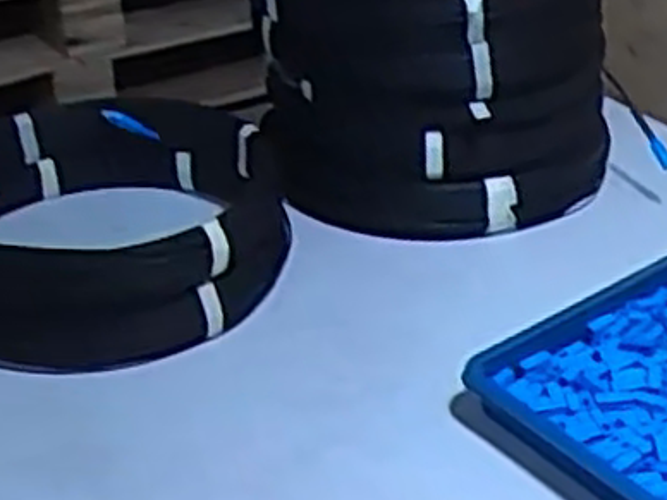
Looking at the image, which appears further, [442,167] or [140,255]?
[442,167]

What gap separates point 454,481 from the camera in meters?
0.74

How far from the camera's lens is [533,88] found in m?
0.92

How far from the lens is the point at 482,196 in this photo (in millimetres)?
963

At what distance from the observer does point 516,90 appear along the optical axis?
36.43 inches

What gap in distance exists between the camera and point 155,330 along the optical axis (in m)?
0.82

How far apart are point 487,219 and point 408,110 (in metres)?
0.11

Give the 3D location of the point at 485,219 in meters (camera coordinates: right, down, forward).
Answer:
(0.124, -0.025, 0.973)

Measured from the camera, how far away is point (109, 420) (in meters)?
0.80

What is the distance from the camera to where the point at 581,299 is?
0.84 meters

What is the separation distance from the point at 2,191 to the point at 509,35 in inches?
17.37

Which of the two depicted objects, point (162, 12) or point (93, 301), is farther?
point (162, 12)

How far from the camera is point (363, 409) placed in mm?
796

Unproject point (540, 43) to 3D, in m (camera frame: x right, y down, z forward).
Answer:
(0.160, -0.160, 0.920)

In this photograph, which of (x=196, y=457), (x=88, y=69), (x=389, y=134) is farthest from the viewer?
(x=88, y=69)

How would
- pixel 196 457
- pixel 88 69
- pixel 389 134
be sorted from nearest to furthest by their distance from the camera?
1. pixel 196 457
2. pixel 389 134
3. pixel 88 69

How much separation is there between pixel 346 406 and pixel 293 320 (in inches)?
3.63

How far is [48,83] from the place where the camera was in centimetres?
158.8

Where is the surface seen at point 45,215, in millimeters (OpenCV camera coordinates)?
(-239, -29, 1020)

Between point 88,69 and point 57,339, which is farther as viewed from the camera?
point 88,69

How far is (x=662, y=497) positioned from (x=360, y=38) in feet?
1.34

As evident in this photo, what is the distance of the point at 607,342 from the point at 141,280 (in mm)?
322

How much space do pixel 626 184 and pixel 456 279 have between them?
18.4cm
